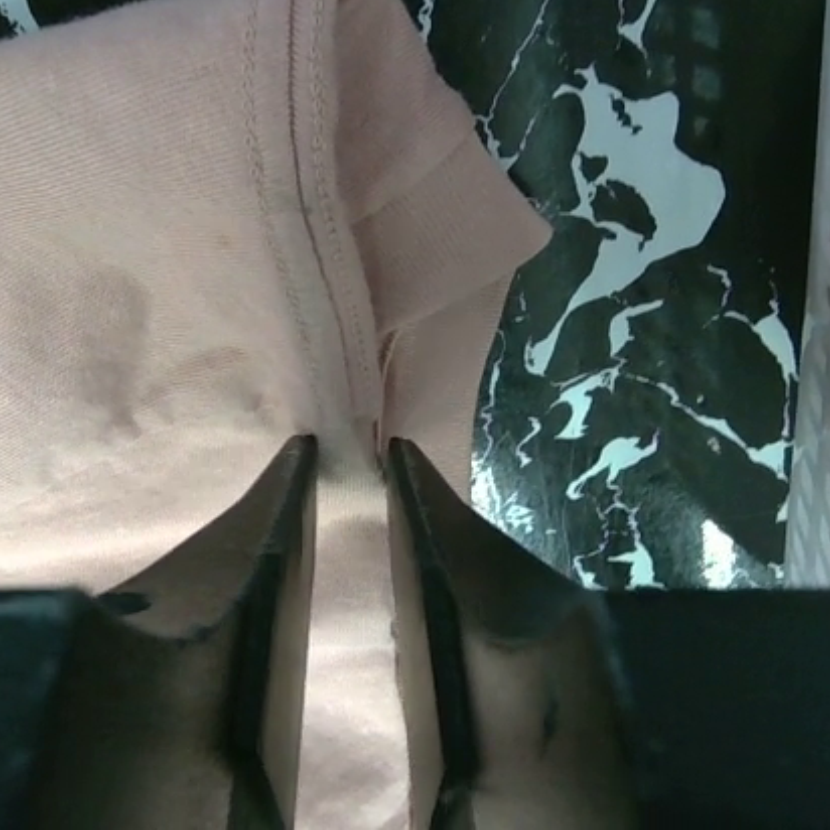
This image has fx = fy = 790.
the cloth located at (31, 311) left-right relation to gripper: Left
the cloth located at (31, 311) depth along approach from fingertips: 0.9 centimeters
